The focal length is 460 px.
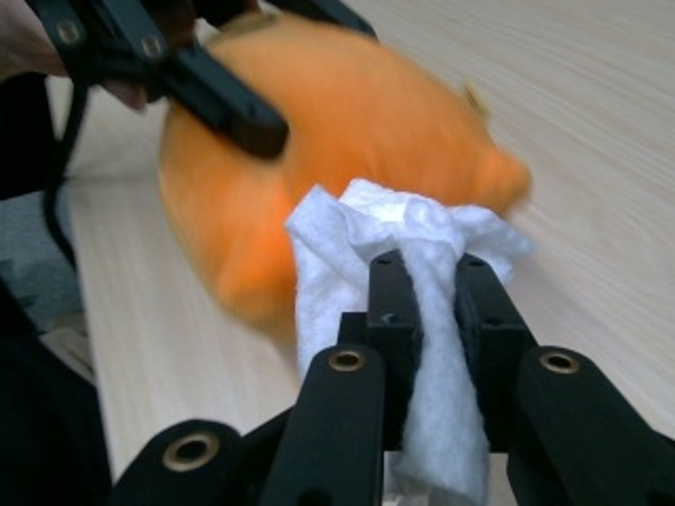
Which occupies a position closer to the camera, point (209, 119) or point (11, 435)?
point (209, 119)

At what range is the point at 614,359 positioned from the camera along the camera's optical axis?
0.565 feet

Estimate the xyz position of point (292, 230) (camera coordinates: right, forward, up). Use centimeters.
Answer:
(-1.1, 11.5, 0.6)

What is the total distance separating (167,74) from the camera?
0.145 meters

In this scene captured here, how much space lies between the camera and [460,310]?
8.6 centimetres

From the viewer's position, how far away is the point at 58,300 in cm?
126.7

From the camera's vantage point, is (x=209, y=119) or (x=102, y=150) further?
(x=102, y=150)

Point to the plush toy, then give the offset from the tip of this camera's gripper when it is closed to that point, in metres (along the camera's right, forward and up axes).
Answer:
[355,138], offset (-0.013, 0.031, 0.042)

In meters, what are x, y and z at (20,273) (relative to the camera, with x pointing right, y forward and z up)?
(-0.894, 1.377, -0.057)

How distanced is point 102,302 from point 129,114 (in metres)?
0.207

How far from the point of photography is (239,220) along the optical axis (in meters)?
0.142

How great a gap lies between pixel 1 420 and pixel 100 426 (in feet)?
0.169

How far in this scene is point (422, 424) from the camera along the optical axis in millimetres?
72

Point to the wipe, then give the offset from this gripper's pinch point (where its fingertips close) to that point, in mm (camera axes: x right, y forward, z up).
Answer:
(397, 241), offset (-6, -9, 9)

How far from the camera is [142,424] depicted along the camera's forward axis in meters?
0.200

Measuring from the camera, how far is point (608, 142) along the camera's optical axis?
25.7 centimetres

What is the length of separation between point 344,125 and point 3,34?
136 mm

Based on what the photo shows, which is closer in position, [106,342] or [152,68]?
[152,68]

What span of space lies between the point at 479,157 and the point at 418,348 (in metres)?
0.094
